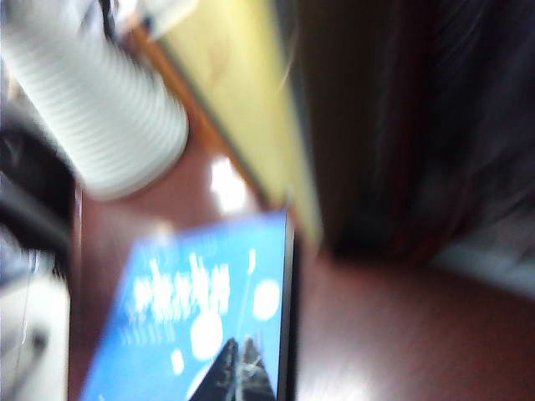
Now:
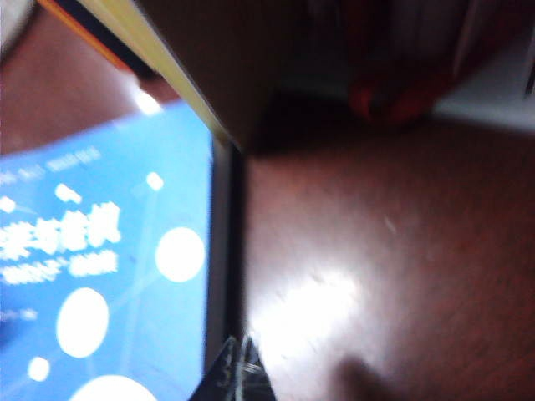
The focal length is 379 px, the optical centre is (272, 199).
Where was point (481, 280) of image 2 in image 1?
[449, 355]
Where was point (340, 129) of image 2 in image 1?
[382, 266]
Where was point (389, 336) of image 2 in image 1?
[401, 379]
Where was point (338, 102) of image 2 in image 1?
[382, 251]
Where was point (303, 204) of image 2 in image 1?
[359, 303]
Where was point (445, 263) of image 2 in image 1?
[432, 345]
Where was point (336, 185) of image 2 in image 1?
[378, 296]
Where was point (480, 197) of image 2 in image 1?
[452, 314]
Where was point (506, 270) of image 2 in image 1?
[462, 352]
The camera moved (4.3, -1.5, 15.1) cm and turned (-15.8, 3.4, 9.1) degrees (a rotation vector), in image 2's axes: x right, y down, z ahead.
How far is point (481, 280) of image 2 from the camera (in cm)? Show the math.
In image 1: (449, 355)
Lens distortion: small
Corrected for the turn = (449, 355) rotated by (15.8, -3.4, -9.1) degrees = (425, 216)
Parallax in y = 216 - 280 = -64 px
Pixels from centre = 216 - 199 = 17 px
Depth = (focal length × move down - pixels from centre × move ahead) / parallax = (379 × (-1.5) - 17 × 15.1) / (-64) = (-568.5 - 256.7) / (-64) = -825.2 / (-64) = 12.9 cm
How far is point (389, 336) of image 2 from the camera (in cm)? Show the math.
In image 1: (401, 379)
Lens distortion: small
Corrected for the turn = (401, 379) rotated by (15.8, -3.4, -9.1) degrees = (384, 243)
Parallax in y = 243 - 336 = -93 px
Pixels from centre = 243 - 199 = 44 px
Depth = (focal length × move down - pixels from centre × move ahead) / parallax = (379 × (-1.5) - 44 × 15.1) / (-93) = (-568.5 - 664.4) / (-93) = -1232.9 / (-93) = 13.3 cm
